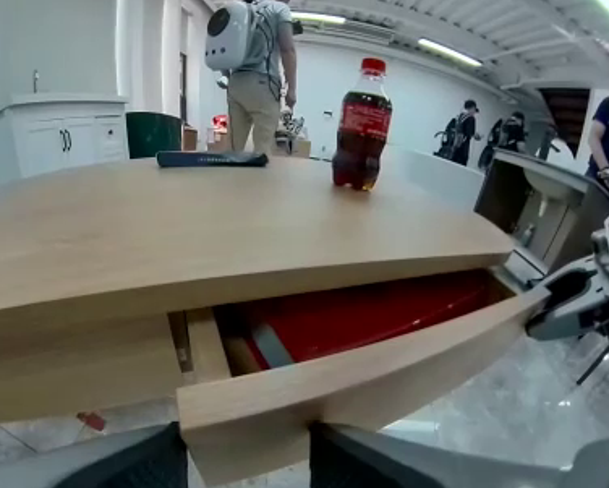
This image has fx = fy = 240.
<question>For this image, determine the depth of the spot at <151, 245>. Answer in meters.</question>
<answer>0.112</answer>
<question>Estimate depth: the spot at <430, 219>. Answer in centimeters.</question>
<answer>26.6</answer>
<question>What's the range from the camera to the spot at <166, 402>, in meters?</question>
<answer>0.394</answer>
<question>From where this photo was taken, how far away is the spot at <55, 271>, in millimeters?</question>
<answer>78</answer>
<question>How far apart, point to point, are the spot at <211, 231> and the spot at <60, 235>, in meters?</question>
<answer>0.099</answer>
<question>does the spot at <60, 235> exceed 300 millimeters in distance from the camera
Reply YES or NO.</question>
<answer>NO</answer>
